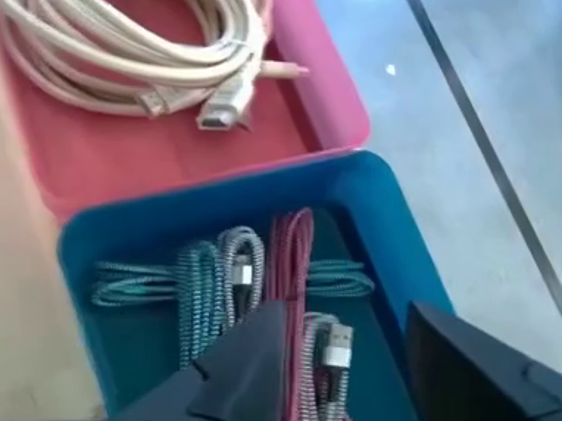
Along the approach axis, how far is the shallow pink plastic bin at pixel (106, 159) ahead of the jaws? Give it in mm. A rough figure will do. Digits only.
185

Is the blue bin at pixel (136, 230) less than 100mm from the gripper's fingertips? Answer yes or no.
No

On which side, left or right, of the fingers is the shallow pink plastic bin at pixel (106, 159)?
left

